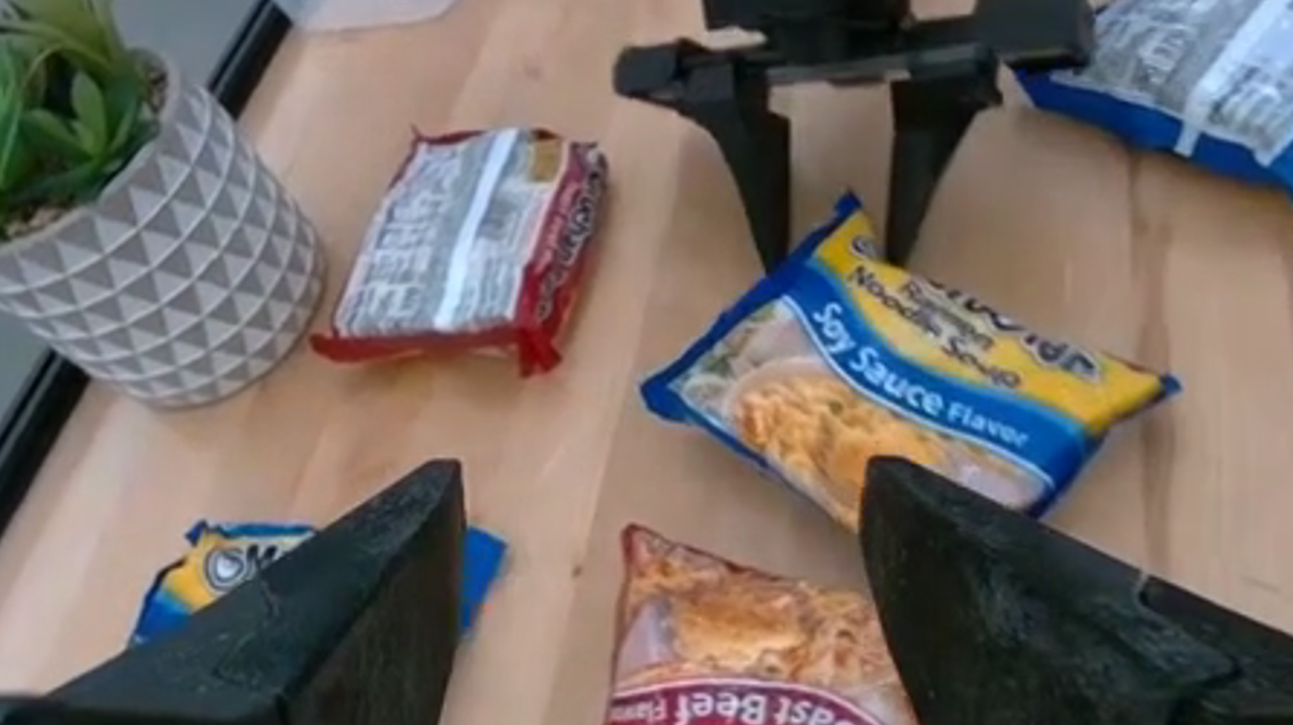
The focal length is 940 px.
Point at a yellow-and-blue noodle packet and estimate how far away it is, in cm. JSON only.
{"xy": [859, 363], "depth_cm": 31.6}
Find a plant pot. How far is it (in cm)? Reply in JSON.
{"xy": [163, 288], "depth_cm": 39.5}
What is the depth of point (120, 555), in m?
0.425
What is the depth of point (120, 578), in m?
0.417
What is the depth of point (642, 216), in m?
0.439
